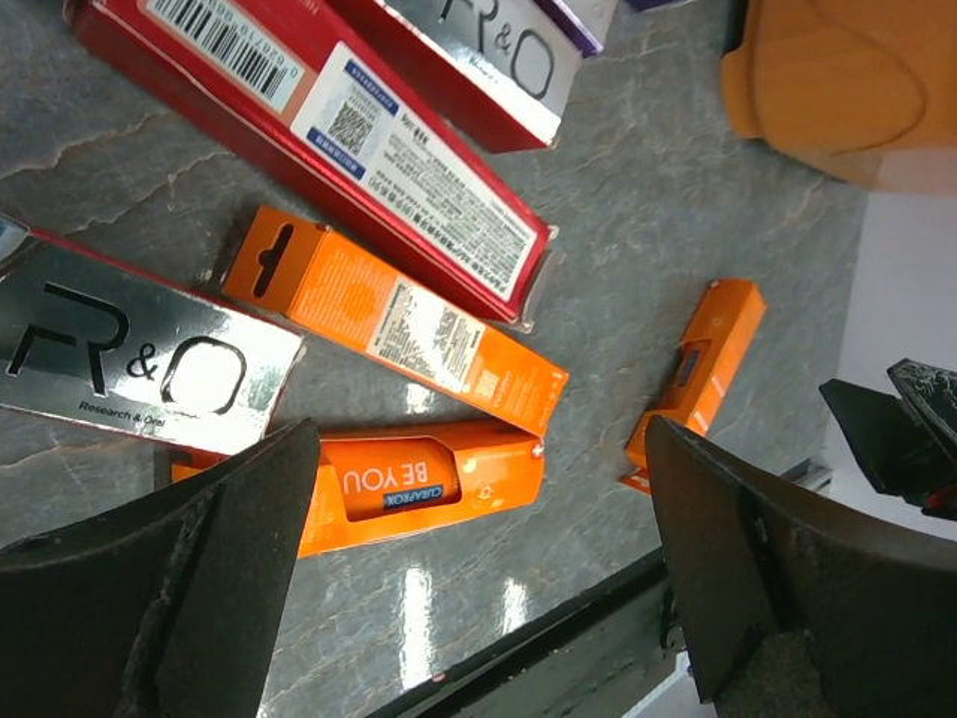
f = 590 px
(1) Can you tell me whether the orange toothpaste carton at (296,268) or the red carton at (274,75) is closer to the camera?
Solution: The red carton
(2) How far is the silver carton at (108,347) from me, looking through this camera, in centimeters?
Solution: 16.7 cm
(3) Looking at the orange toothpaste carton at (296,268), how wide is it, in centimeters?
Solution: 3.5 cm
